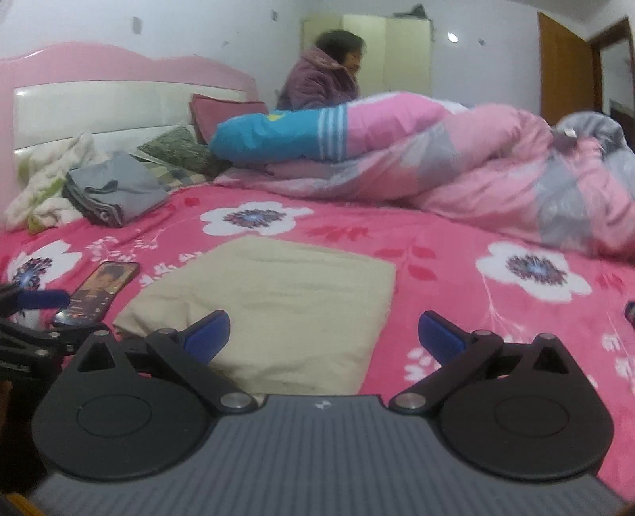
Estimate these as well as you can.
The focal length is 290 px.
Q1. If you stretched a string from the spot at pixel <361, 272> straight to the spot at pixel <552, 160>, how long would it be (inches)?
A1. My estimate is 30.1 inches.

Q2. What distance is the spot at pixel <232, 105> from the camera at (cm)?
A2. 138.0 centimeters from the camera.

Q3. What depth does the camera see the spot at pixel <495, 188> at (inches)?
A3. It's about 25.7 inches away.

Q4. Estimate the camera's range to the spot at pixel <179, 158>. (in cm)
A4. 92.5 centimeters, roughly.

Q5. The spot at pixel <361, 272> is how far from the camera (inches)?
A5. About 13.8 inches from the camera.

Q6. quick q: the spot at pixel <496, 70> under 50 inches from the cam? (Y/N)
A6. N.

